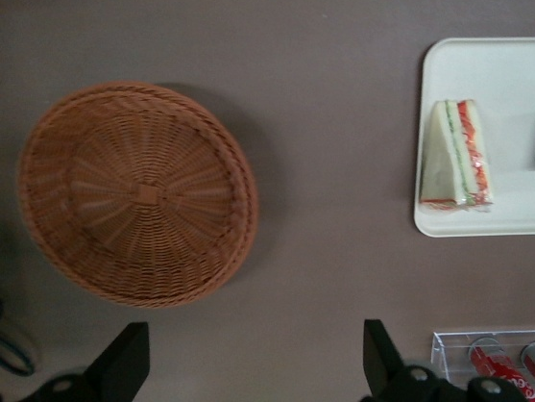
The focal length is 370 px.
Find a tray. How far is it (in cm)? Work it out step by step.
Pixel: (522, 71)
Edge pixels: (513, 38), (513, 234)
Apparent size = 234 - 38 = 196 px
Physical size ≈ 27.0 cm
Distance = focal length · physical size / apparent size = 370 · 27.0 / 196 = 51.0 cm
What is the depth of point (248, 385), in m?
0.60
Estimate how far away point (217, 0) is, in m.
0.45
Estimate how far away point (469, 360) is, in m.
0.60
